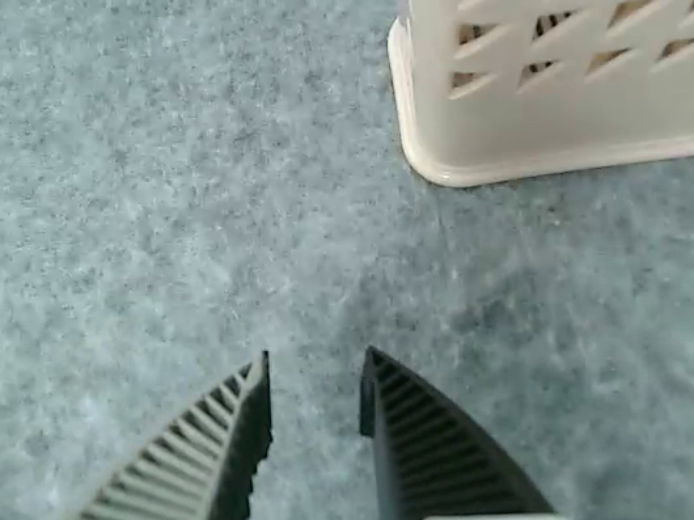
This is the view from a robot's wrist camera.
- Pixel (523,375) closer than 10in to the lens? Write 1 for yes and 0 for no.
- 1
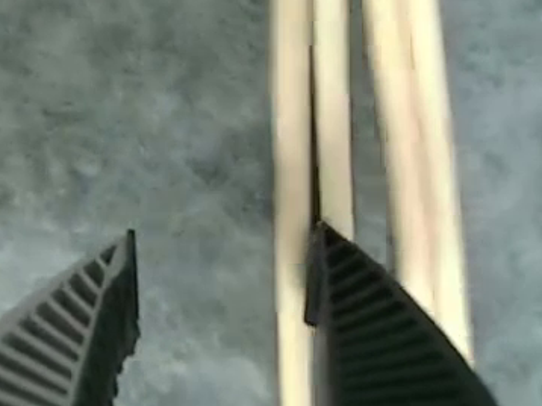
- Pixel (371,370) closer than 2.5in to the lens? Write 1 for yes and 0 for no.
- 0
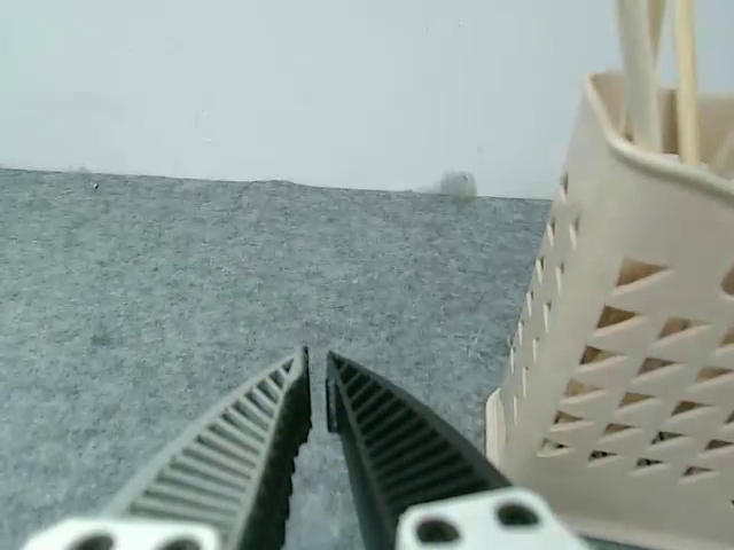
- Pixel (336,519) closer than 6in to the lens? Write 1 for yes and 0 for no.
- 0
